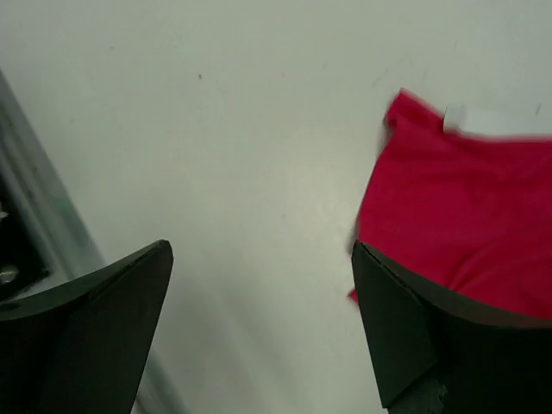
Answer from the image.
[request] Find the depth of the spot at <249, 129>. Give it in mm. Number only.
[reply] 403
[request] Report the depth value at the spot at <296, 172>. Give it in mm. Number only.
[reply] 393
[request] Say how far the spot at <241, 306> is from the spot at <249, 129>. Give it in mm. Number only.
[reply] 205
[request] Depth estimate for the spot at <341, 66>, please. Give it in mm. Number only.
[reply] 409
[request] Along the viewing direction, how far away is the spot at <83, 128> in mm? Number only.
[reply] 415
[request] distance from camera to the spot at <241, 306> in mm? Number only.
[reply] 375
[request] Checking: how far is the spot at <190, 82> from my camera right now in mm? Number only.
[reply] 416
